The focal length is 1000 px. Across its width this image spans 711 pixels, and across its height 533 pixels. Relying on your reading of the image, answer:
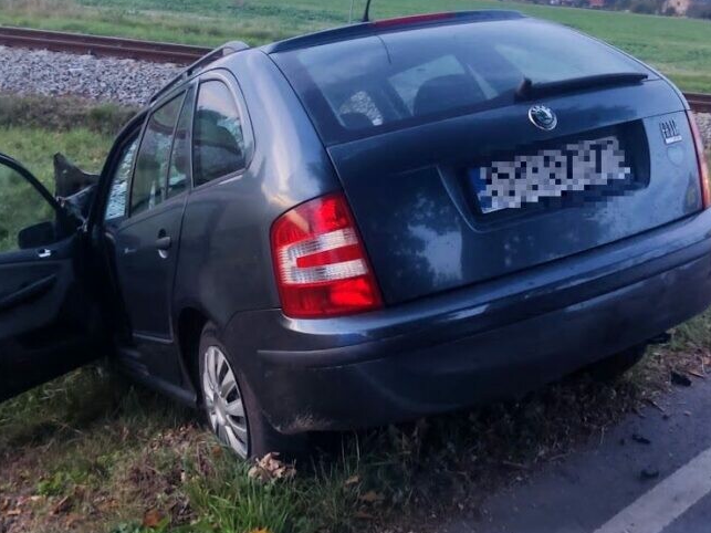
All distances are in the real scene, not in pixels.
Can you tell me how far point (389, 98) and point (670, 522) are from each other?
173 cm

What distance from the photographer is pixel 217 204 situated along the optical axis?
11.8 ft

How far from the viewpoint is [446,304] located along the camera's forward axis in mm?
3139

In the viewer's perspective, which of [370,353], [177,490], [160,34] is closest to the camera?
[370,353]

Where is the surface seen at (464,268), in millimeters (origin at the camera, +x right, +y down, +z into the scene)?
(348, 5, 3183)

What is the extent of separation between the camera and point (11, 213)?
495 centimetres

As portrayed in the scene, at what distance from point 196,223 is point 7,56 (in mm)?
13128

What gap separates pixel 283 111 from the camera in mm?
3389

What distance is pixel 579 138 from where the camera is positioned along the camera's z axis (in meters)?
3.45

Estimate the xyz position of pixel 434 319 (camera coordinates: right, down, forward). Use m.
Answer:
(0.24, 0.16, 3.10)

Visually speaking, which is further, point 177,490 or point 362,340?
point 177,490

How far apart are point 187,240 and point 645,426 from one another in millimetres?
1973

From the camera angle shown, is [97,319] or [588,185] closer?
[588,185]

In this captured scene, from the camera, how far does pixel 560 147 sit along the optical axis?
3.40m

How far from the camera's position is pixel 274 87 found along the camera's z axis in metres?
3.50

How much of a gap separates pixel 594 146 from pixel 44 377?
2710 millimetres

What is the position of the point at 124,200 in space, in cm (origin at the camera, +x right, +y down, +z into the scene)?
(-111, -32, 487)

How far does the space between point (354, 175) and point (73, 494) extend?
178 cm

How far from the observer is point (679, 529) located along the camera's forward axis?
10.9 ft

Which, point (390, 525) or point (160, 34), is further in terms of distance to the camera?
point (160, 34)

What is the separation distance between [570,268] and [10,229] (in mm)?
2913

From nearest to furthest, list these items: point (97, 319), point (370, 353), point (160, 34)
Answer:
point (370, 353) → point (97, 319) → point (160, 34)

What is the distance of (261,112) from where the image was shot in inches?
137
